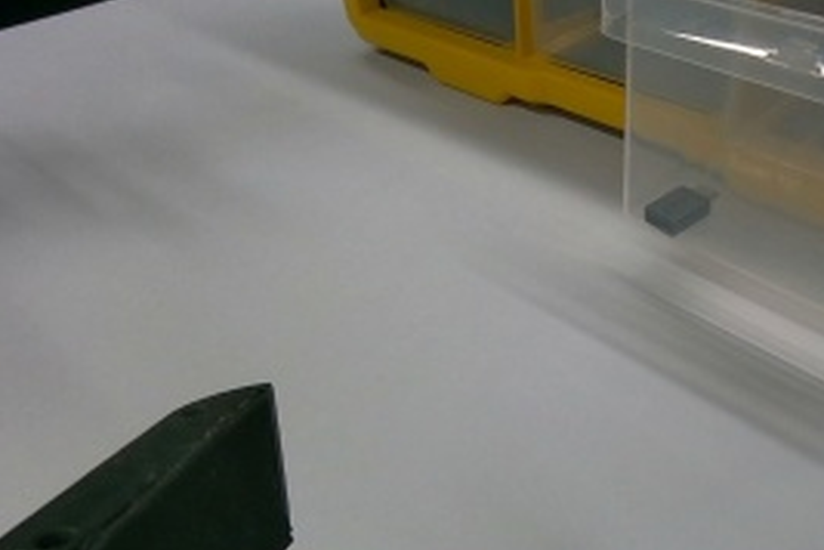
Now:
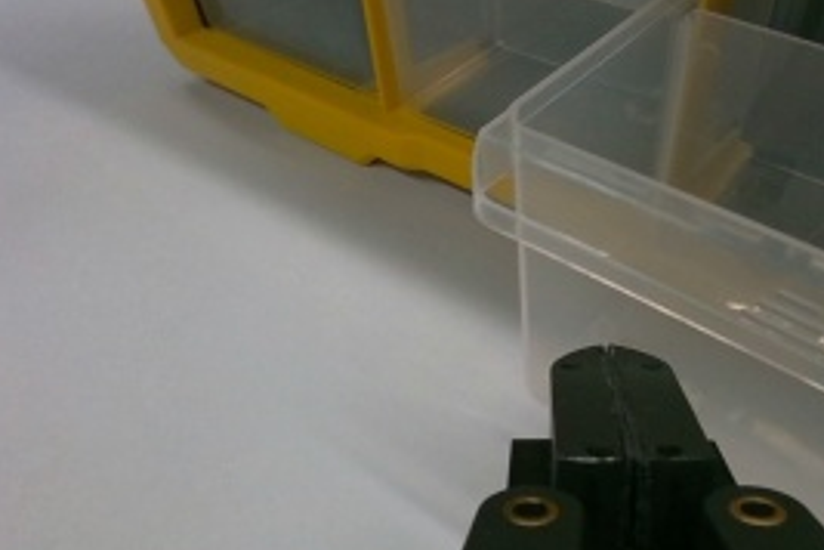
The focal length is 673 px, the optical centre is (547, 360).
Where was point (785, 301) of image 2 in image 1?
[792, 44]
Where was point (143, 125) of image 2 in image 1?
[332, 80]
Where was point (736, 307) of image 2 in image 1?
[762, 53]
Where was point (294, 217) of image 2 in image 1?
[446, 136]
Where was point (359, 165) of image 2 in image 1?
[497, 105]
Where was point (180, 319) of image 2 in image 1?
[363, 194]
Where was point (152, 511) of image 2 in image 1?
[346, 297]
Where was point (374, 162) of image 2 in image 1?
[509, 100]
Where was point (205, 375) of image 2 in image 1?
[381, 225]
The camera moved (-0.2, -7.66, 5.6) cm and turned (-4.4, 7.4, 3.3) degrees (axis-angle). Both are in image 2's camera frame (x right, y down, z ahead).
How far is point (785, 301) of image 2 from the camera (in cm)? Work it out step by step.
In image 1: (792, 44)
Lens distortion: small
Corrected for the turn = (792, 44) rotated by (4.4, -7.4, -3.3) degrees = (685, -20)
Parallax in y = -20 - 301 = -321 px
Pixels from centre = -20 - 360 = -380 px
Depth = (focal length * move down - pixels from centre * move ahead) / parallax = (673 * (-7.66) - (-380) * 5.6) / (-321) = (-5155.18 - (-2128)) / (-321) = -3027.18 / (-321) = 9.4 cm
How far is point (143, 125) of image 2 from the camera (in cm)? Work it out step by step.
In image 1: (332, 80)
Lens distortion: small
Corrected for the turn = (332, 80) rotated by (4.4, -7.4, -3.3) degrees = (202, 17)
Parallax in y = 17 - 125 = -108 px
Pixels from centre = 17 - 360 = -343 px
Depth = (focal length * move down - pixels from centre * move ahead) / parallax = (673 * (-7.66) - (-343) * 5.6) / (-108) = (-5155.18 - (-1920.8)) / (-108) = -3234.38 / (-108) = 29.9 cm
